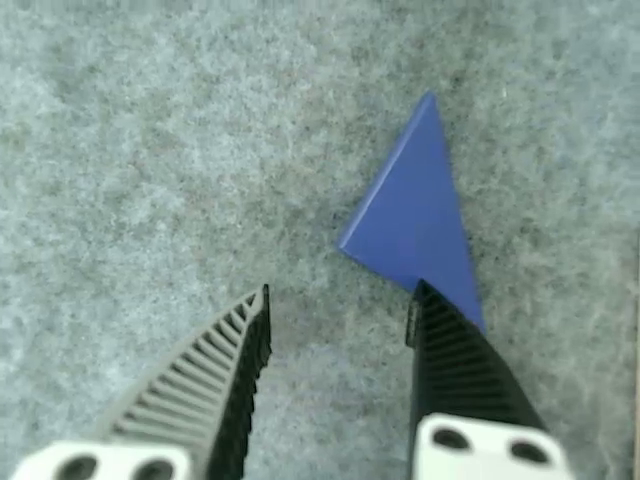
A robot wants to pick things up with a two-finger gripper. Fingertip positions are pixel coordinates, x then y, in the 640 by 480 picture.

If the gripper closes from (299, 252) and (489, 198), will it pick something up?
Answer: Yes

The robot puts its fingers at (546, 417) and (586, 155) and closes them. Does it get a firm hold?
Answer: No

